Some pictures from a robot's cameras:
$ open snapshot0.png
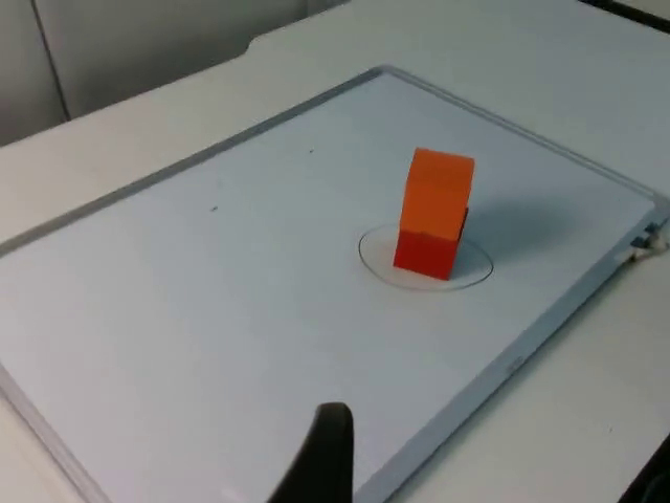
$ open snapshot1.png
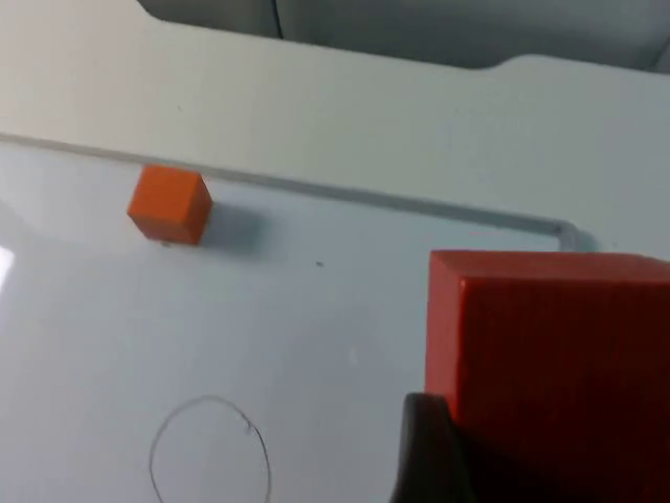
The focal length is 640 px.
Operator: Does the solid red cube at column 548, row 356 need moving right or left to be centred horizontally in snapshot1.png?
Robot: Left.
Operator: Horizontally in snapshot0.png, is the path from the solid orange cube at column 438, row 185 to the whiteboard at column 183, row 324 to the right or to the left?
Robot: Left.
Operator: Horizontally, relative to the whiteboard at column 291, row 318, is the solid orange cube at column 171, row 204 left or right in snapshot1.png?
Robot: Left.
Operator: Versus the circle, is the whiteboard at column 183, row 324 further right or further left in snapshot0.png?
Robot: Left.
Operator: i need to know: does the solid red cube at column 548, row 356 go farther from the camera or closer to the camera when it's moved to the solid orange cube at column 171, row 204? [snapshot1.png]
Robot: Farther.
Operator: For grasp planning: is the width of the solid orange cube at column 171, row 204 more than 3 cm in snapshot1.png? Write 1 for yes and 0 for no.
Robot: 1
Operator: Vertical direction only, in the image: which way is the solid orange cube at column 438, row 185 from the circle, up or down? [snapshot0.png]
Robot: Up.
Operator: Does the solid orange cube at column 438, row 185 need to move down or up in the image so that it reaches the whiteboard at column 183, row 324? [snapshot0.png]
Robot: Down.
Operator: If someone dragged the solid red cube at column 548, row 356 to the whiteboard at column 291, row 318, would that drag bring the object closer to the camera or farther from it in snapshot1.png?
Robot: Farther.
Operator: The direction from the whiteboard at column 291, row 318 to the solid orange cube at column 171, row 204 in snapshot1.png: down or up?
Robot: Up.
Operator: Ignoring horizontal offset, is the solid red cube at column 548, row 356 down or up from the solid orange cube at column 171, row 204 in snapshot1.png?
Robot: Down.
